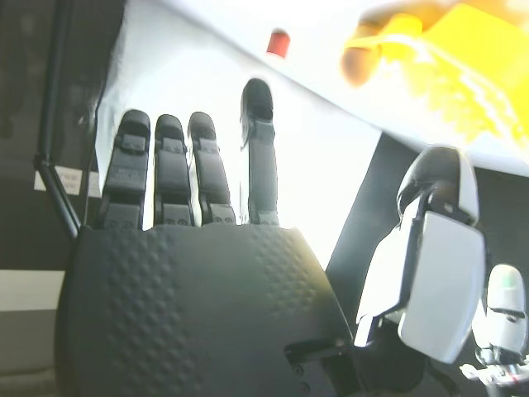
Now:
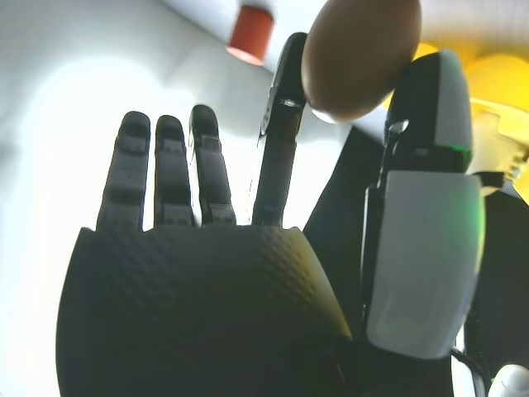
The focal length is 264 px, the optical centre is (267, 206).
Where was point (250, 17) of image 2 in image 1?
[278, 37]
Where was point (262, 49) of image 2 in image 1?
[283, 52]
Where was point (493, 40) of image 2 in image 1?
[375, 16]
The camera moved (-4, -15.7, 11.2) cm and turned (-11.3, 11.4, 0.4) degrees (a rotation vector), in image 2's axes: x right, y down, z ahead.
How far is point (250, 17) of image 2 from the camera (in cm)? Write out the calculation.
In image 1: (278, 37)
Lens distortion: too large to triangulate
Depth ≈ 17.2 cm
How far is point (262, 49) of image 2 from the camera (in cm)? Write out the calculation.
In image 1: (283, 52)
Lens distortion: small
Corrected for the turn = (283, 52) rotated by (11.3, -11.4, -0.4) degrees = (227, -30)
Parallax in y = -30 − 49 = -79 px
Pixels from centre = -30 − 206 = -236 px
Depth = (focal length × move down − pixels from centre × move ahead) ÷ parallax = (264 × (-15.7) − (-236) × 11.2) ÷ (-79) = (-4144.8 − (-2643.2)) ÷ (-79) = -1501.6 ÷ (-79) = 19.0 cm
